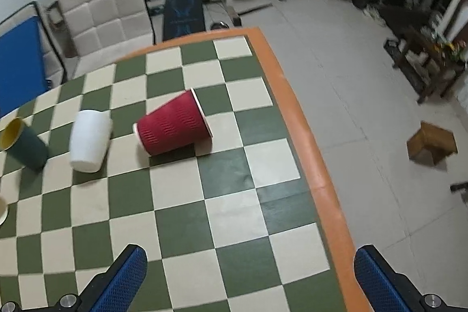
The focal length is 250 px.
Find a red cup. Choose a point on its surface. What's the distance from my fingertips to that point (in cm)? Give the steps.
Where the fingertips would meet: at (252, 243), depth ≈ 12.9 cm
Red cup: at (173, 129), depth ≈ 35.0 cm
Ahead = object depth − fingertip depth = 35.0 − 12.9 = 22.1 cm
Right of the fingertips ≈ -11.3 cm
Down from the fingertips ≈ -10.3 cm
Total distance = √(ahead² + right² + down²) = √(22.1² + (-11.3)² + (-10.3)²) = 26.9 cm
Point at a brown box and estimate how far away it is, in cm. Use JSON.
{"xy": [431, 143], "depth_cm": 111.9}
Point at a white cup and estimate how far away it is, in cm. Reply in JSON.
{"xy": [89, 141], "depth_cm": 34.1}
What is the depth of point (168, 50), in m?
0.51
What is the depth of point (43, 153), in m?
0.37
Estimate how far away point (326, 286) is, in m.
0.33
